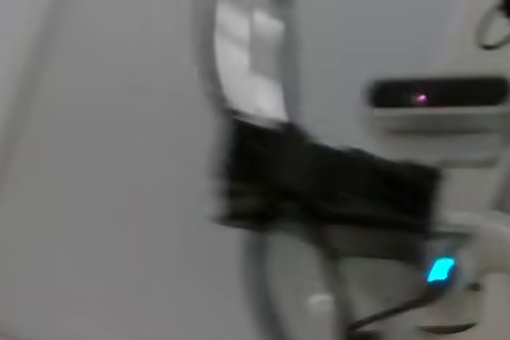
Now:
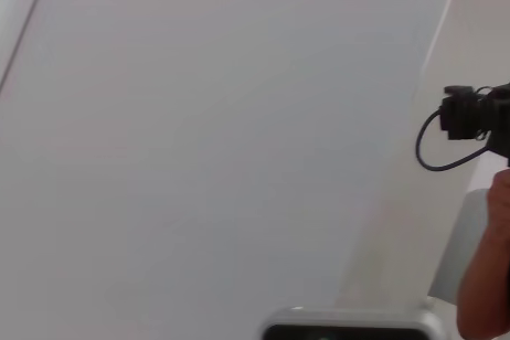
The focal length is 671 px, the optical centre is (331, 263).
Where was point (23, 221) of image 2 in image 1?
[84, 113]
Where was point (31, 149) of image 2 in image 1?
[87, 41]
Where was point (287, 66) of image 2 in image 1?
out of view
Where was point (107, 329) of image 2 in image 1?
[168, 218]
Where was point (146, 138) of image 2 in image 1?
[196, 25]
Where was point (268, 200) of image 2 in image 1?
[319, 84]
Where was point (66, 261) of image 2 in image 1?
[126, 152]
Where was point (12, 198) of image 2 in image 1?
[72, 91]
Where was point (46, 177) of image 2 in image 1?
[103, 69]
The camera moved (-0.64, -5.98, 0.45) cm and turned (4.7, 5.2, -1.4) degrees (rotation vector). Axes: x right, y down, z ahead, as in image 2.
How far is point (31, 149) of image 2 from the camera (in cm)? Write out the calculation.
Same point in image 1: (87, 41)
Lens distortion: small
Corrected for the turn = (87, 41) rotated by (-4.7, -5.2, 1.4) degrees = (27, 87)
Parallax in y = 87 - 149 = -62 px
Pixels from centre = 87 - 263 = -176 px
Depth = (focal length * move down - pixels from centre * move ahead) / parallax = (671 * (-5.98) - (-176) * 0.45) / (-62) = (-4012.58 - (-79.2)) / (-62) = -3933.38 / (-62) = 63.4 cm
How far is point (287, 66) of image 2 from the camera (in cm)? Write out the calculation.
Same point in image 1: out of view, so can't triangulate
Depth by eye: about 66.1 cm
